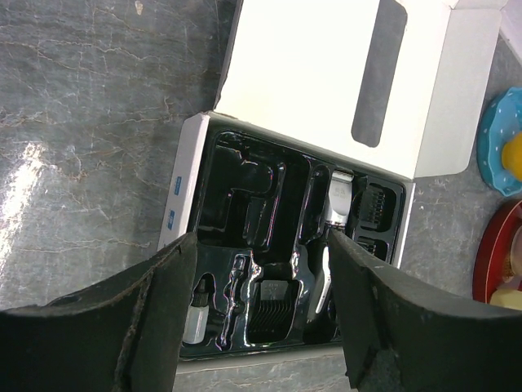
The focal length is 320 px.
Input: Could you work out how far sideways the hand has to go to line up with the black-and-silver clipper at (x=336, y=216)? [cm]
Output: Right by 7.7 centimetres
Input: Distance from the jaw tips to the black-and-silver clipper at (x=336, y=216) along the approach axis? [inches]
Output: 4.7 inches
